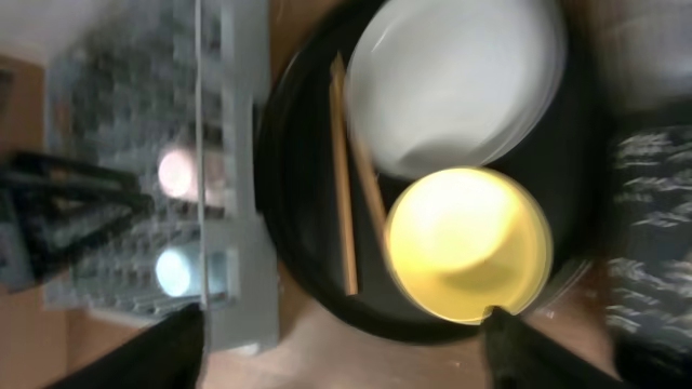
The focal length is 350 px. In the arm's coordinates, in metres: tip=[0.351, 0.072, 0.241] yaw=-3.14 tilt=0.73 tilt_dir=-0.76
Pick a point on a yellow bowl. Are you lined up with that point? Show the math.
Yellow bowl: pixel (469, 242)
Where the gripper would land if lowered vertically: (498, 248)
Error right in the image ~ -0.024 m
Error up in the image ~ 0.004 m
Image right, in the arm's axes = (cos(yaw), sin(yaw)) = (cos(-3.14), sin(-3.14)) = (-1.000, -0.002)
Image up, in the arm's axes = (-sin(yaw), cos(yaw)) = (0.002, -1.000)
Move = error right * image right + error up * image up = -0.024 * (-1.000, -0.002) + 0.004 * (0.002, -1.000) = (0.024, -0.004) m
Target = tip + move = (0.351, 0.072) + (0.024, -0.004) = (0.375, 0.068) m
Length of the move = sqrt(0.024**2 + (-0.004)**2) = 0.024 m
Lined up (within 0.02 m)? 0.024 >= 0.02, so no
